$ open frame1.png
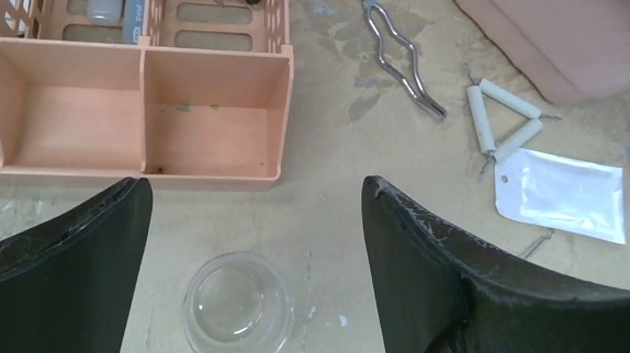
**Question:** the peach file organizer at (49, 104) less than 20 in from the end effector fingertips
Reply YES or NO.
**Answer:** YES.

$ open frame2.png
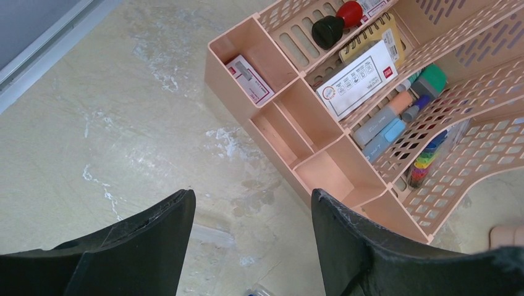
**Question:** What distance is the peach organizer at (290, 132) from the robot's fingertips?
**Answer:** 7.2 in.

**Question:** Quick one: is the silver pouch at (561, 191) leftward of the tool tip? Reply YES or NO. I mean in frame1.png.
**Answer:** NO.

